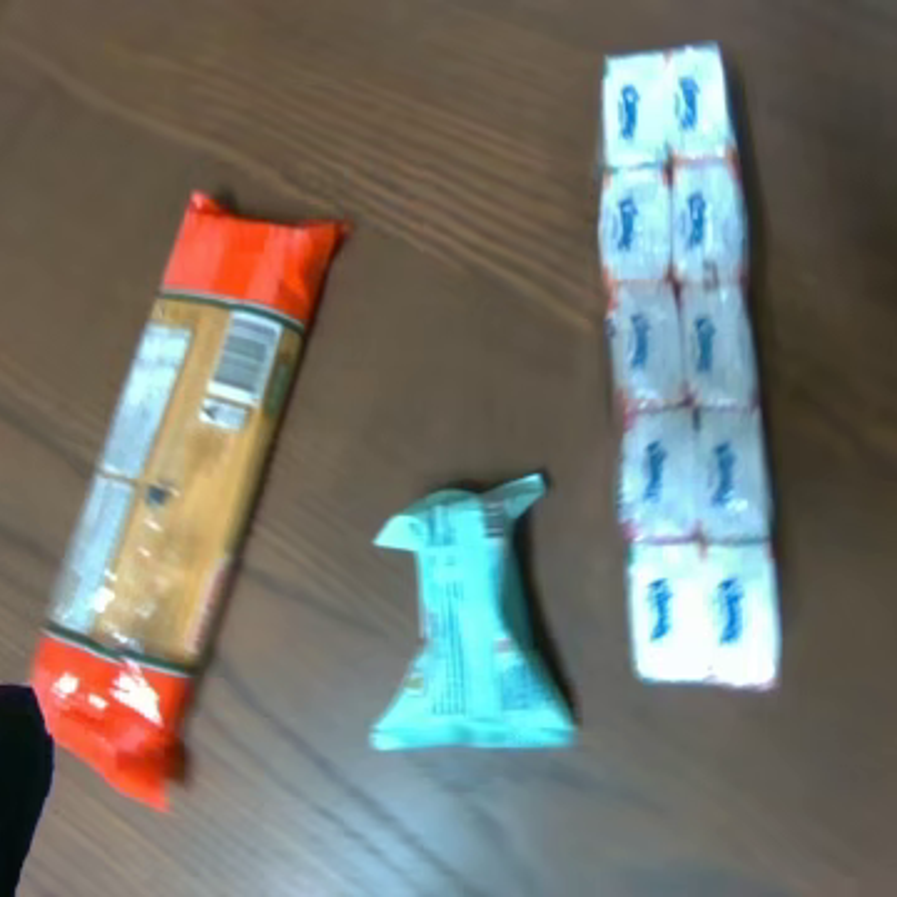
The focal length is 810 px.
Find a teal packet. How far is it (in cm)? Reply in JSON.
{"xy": [477, 698], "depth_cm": 34.7}
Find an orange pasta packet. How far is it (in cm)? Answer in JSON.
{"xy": [143, 576], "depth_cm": 39.1}
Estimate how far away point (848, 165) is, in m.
0.40
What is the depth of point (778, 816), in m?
0.35
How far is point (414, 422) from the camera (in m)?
0.41
